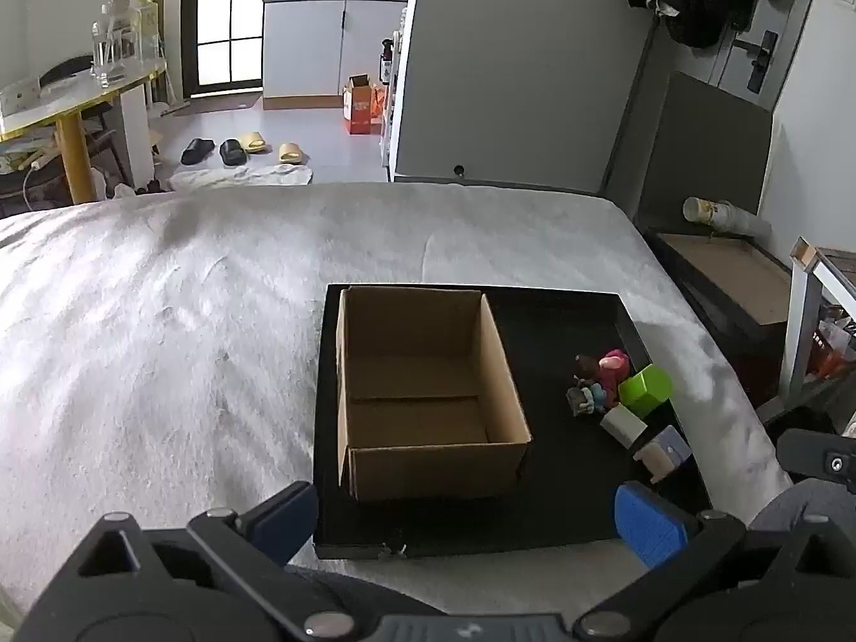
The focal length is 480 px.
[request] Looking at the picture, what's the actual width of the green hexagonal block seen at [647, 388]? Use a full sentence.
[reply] For the green hexagonal block seen at [647, 388], the width is 4.7 centimeters.
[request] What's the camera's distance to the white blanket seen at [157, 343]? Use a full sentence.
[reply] From where the picture was taken, the white blanket is about 51.2 centimeters away.
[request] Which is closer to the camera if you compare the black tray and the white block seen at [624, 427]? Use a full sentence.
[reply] In this photo, of the black tray and the white block seen at [624, 427], the one closer to the camera is the white block.
